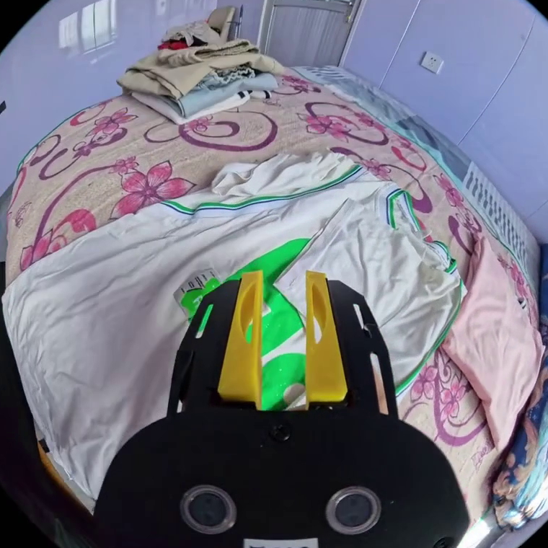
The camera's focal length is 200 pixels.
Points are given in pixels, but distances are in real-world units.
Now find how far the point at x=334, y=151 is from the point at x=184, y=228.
32.3 cm

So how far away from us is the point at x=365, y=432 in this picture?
4.1 cm

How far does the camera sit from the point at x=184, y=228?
23.5 cm

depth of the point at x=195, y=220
24.1 cm

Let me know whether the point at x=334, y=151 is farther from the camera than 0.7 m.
nope

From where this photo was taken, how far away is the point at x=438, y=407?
18.5 cm

